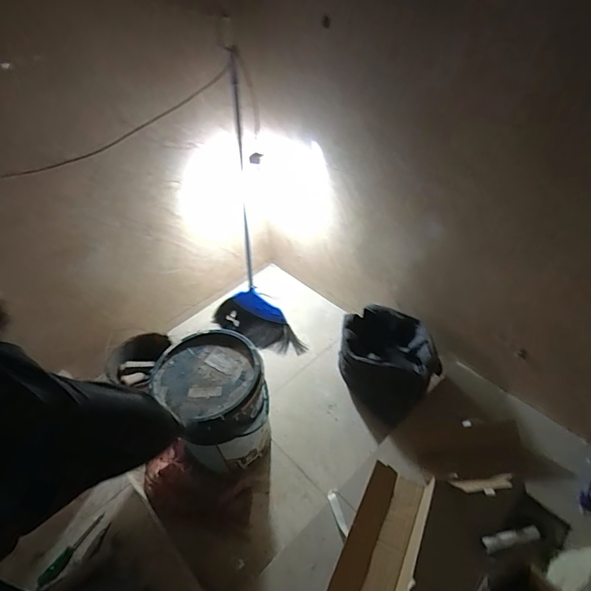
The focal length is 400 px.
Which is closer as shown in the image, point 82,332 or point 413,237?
point 413,237

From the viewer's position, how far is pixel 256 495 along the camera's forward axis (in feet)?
3.853

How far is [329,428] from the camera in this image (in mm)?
1329

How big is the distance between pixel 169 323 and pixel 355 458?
91.1 cm

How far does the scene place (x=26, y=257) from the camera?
1.217 meters

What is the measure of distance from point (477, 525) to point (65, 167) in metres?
1.435

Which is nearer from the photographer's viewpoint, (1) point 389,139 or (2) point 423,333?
(1) point 389,139

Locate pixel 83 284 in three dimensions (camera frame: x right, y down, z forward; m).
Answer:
(-0.738, -0.039, 1.382)

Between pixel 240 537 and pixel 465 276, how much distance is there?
1.024 meters

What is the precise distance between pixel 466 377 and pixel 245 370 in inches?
28.23

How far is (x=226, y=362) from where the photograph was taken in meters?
1.102

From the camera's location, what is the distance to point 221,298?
5.540ft

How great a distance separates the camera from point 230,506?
3.790 feet

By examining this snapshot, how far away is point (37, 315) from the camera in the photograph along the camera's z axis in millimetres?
1297

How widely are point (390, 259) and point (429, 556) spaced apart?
34.52 inches

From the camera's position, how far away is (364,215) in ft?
4.345

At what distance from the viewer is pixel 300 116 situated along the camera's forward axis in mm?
1264

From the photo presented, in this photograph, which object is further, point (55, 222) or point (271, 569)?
point (55, 222)

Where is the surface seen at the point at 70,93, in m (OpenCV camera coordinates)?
(-0.632, -0.568, 1.116)

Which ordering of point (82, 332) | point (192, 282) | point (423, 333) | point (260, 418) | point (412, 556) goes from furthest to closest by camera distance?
point (192, 282), point (82, 332), point (423, 333), point (260, 418), point (412, 556)

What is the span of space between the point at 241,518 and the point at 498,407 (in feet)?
2.663

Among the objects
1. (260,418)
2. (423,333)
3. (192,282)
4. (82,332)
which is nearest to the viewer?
(260,418)

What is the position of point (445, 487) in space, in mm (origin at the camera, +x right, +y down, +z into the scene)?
(390, 501, 1033)
